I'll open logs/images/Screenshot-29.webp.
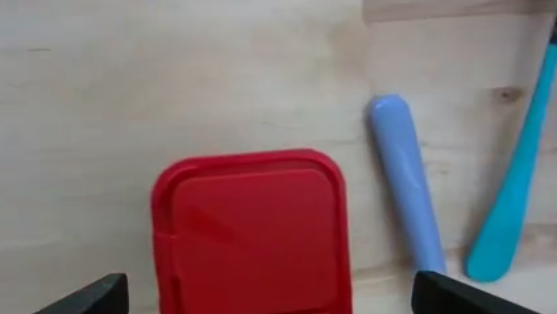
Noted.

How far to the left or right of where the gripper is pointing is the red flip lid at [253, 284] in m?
Left: 0.005 m
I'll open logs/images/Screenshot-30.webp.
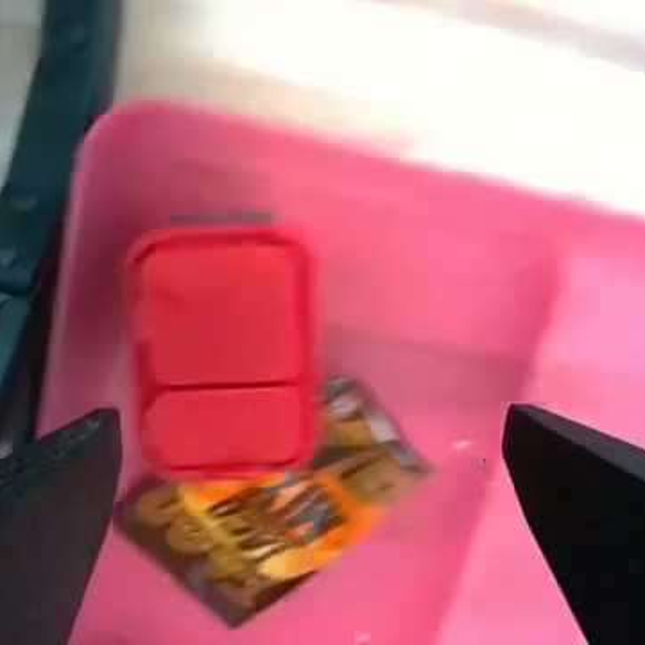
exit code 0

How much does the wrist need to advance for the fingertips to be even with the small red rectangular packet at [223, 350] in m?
Around 0.040 m
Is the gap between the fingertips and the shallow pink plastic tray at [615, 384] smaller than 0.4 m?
Yep
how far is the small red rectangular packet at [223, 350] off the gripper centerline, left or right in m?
Left: 0.020 m
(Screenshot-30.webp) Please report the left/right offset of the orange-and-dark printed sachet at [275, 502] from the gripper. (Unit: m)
Left: 0.005 m
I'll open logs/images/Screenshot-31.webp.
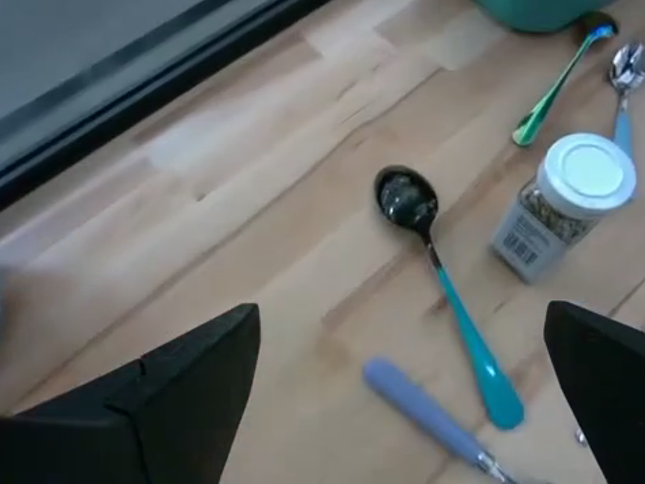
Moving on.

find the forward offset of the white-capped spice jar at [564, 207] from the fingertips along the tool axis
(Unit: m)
Around 0.116 m
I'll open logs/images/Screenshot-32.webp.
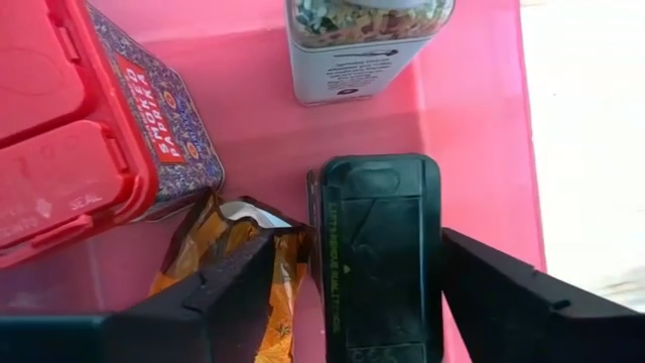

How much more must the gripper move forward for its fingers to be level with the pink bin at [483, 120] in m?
Around 0.070 m
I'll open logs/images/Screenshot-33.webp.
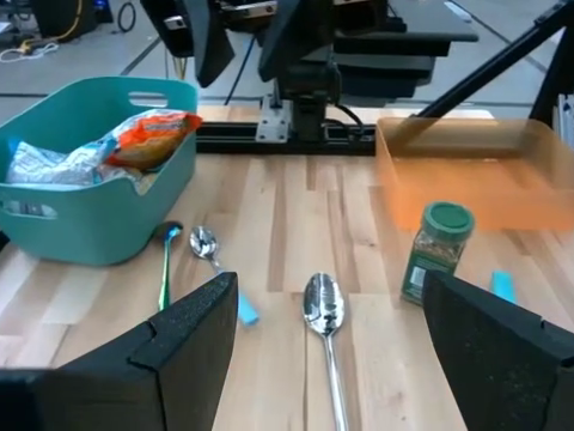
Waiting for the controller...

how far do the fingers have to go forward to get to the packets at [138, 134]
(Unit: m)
Around 0.351 m
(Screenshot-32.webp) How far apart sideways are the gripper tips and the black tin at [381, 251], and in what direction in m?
Right: 0.004 m
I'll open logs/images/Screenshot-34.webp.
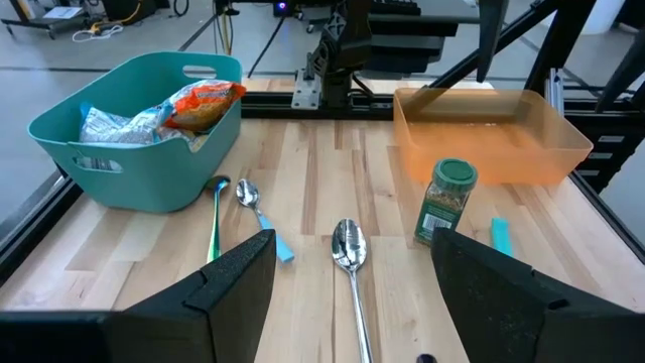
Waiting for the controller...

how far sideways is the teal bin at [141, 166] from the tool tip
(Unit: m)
Left: 0.216 m
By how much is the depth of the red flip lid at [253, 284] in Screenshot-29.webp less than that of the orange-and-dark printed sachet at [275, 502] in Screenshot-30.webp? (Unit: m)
0.129 m
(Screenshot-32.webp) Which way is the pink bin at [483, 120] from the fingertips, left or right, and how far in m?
Right: 0.070 m
